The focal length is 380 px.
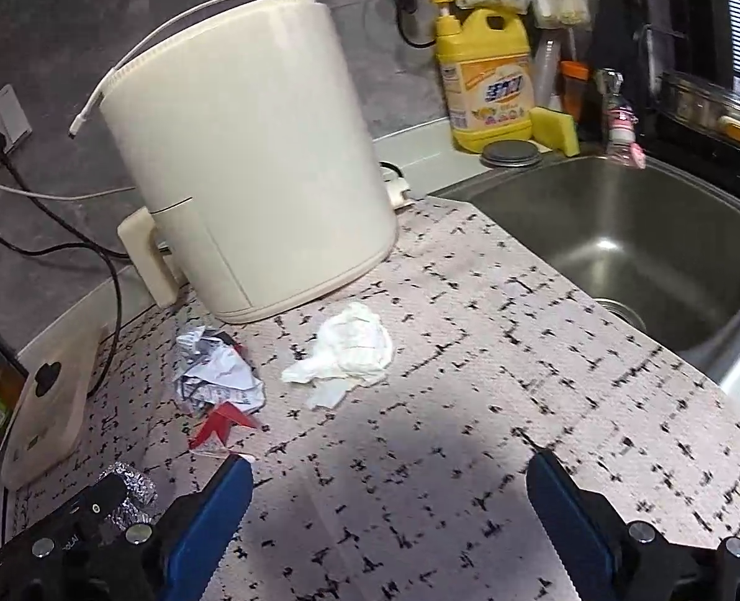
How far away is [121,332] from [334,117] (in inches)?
15.26

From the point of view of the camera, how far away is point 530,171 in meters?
0.45

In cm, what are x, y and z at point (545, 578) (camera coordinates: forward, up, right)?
(13.0, -12.8, 8.3)

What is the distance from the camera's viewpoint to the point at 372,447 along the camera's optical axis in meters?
0.22

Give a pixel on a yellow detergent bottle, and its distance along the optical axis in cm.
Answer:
(486, 84), 45.0 cm

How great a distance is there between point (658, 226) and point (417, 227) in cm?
36.2

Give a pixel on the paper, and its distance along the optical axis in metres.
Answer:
(216, 374), 0.247 metres

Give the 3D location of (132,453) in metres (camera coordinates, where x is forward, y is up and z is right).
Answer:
(0.265, -0.124, -0.208)

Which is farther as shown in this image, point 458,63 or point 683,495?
point 458,63

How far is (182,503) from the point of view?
3.07 inches

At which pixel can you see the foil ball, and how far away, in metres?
(130, 485), 0.188 metres

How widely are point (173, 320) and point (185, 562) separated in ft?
1.28

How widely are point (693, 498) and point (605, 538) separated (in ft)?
0.47

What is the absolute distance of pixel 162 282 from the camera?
14.52 inches

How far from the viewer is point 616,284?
48.1 cm

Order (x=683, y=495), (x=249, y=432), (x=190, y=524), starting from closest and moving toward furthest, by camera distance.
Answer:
(x=190, y=524) < (x=683, y=495) < (x=249, y=432)

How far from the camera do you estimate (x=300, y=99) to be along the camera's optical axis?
9.45 inches

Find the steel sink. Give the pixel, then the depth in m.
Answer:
(649, 247), 0.443 m

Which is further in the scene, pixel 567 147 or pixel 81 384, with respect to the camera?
pixel 567 147

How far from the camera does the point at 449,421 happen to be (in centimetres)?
21.6

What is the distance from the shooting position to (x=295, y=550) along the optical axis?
176mm
